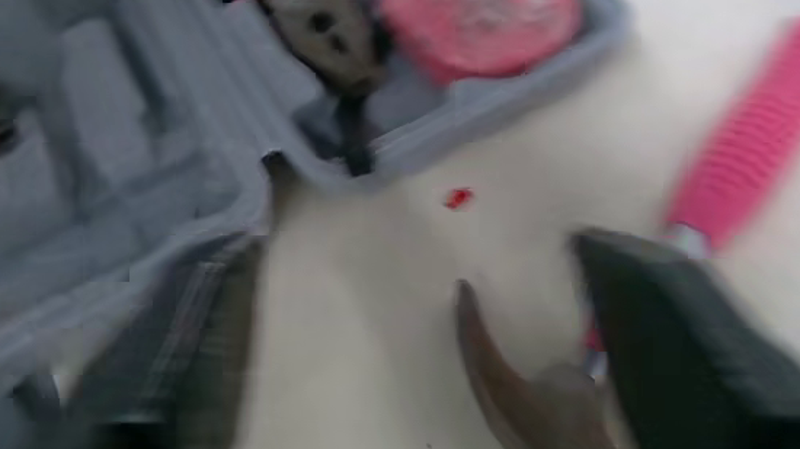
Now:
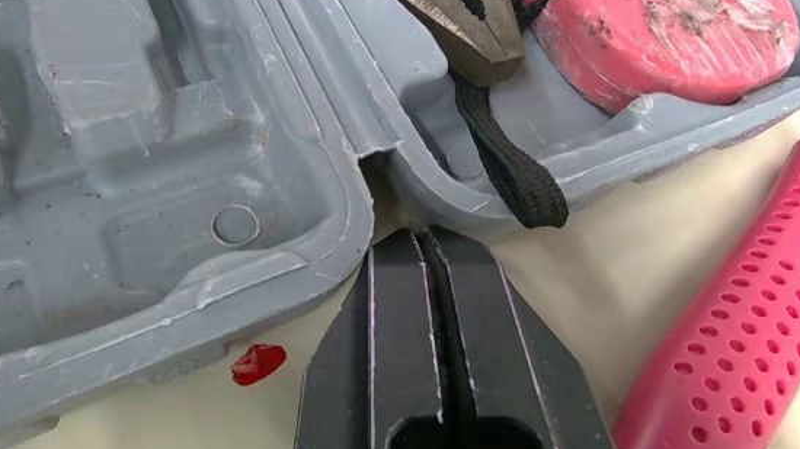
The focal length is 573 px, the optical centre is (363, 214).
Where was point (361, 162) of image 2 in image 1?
[264, 159]
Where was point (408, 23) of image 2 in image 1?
[296, 68]
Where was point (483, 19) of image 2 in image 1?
[348, 53]
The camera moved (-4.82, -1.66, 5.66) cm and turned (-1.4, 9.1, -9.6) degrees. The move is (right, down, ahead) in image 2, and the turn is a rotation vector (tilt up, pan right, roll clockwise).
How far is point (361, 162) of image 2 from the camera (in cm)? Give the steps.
Same point in image 1: (264, 159)
Lens distortion: small
With the camera's turn undone = (264, 159) rotated by (1.4, -9.1, 9.6) degrees = (179, 118)
Parallax in x = 179 - 361 = -182 px
Pixels from centre = 179 - 363 = -184 px
Depth = (focal length · move right - pixels from centre · move ahead) / parallax = (573 · (-4.82) - (-184) · 5.66) / (-182) = (-2761.86 - (-1041.44)) / (-182) = -1720.42 / (-182) = 9.5 cm
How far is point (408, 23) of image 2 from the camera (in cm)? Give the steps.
Same point in image 1: (296, 68)
Lens distortion: small
With the camera's turn undone = (296, 68) rotated by (1.4, -9.1, 9.6) degrees = (229, 31)
Parallax in x = 229 - 408 = -179 px
Pixels from centre = 229 - 363 = -134 px
Depth = (focal length · move right - pixels from centre · move ahead) / parallax = (573 · (-4.82) - (-134) · 5.66) / (-179) = (-2761.86 - (-758.44)) / (-179) = -2003.42 / (-179) = 11.2 cm
